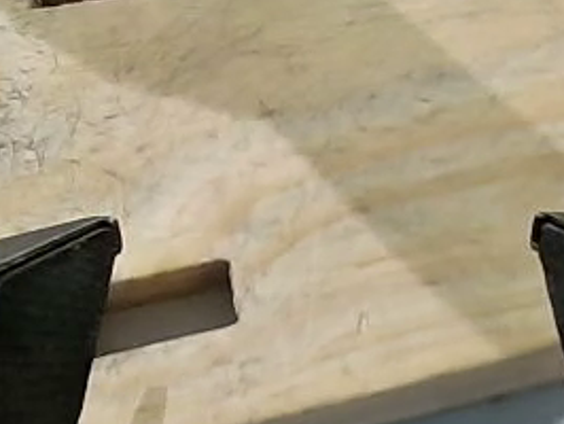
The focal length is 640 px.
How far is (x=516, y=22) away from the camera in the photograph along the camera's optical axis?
14.9 centimetres

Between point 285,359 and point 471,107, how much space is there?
2.68 inches

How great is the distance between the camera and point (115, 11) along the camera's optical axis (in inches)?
6.27

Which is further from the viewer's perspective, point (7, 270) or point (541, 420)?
point (541, 420)

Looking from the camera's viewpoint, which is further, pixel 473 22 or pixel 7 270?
pixel 473 22

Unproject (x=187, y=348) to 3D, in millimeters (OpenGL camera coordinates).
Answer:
(-17, -25, -120)

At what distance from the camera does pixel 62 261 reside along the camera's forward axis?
8.7cm

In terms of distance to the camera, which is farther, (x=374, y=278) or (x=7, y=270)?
(x=374, y=278)

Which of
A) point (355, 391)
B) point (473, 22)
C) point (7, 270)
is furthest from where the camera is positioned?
point (473, 22)

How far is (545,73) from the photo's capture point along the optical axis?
5.57 inches

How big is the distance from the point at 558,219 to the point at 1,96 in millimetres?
120

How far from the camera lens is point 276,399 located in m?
0.115

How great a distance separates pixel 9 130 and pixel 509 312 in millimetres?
111

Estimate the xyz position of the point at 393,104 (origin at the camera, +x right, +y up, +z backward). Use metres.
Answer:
(0.025, 0.024, -0.141)

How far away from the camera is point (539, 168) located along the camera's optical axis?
130 mm

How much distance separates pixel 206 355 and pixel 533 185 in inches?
2.88

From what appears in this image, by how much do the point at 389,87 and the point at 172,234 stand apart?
0.057 m

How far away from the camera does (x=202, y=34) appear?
15.4 cm

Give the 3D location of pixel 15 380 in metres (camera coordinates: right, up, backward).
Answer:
(-0.029, -0.019, -0.075)

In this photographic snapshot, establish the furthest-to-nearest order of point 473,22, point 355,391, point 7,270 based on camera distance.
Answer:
point 473,22, point 355,391, point 7,270

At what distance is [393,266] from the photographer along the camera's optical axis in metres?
0.123

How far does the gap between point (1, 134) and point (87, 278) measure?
6.5 centimetres

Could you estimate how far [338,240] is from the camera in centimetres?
12.7
